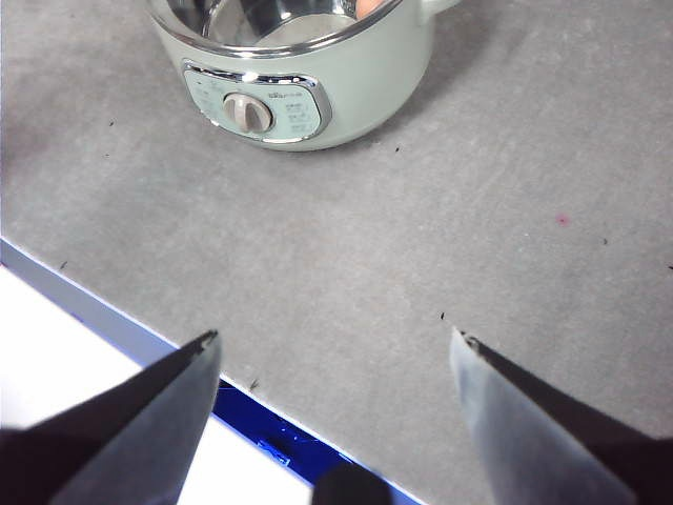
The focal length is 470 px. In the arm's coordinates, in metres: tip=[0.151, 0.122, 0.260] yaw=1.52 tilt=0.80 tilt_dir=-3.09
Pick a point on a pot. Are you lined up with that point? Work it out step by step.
Pot: at (346, 85)
Spot straight below the gripper: (374, 421)
Error right in the picture ~ -0.014 m
Error up in the picture ~ 0.237 m
Picture right, in the arm's axes = (cos(yaw), sin(yaw)) = (cos(1.52), sin(1.52)) = (0.051, 0.999)
Picture up, in the arm's axes = (-sin(yaw), cos(yaw)) = (-0.999, 0.051)
Move = error right * picture right + error up * picture up = -0.014 * (0.051, 0.999) + 0.237 * (-0.999, 0.051) = (-0.237, -0.002) m
New position = tip + move = (0.151, 0.122) + (-0.237, -0.002) = (-0.086, 0.120) m
Length of the move = sqrt((-0.237)**2 + (-0.002)**2) = 0.237 m
Lined up (within 0.02 m)? 0.237 >= 0.02, so no
